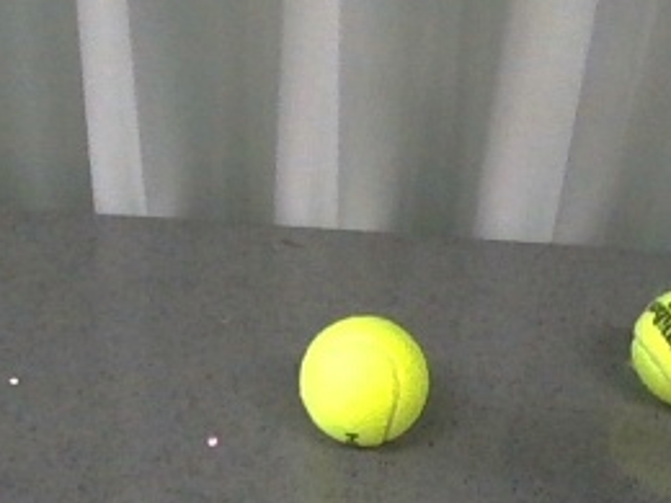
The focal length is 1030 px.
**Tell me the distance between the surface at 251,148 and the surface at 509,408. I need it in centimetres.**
A string stretched from the surface at 251,148 to the surface at 509,408 would measure 28.6 cm.

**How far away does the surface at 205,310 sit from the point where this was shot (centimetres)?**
The depth of the surface at 205,310 is 65.3 cm.

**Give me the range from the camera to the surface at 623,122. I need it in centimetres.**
In camera coordinates, the surface at 623,122 has a depth of 73.0 cm.

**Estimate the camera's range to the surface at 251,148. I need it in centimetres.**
The surface at 251,148 has a depth from the camera of 75.5 cm.

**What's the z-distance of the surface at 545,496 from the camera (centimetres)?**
From the look of it, the surface at 545,496 is 51.9 cm from the camera.

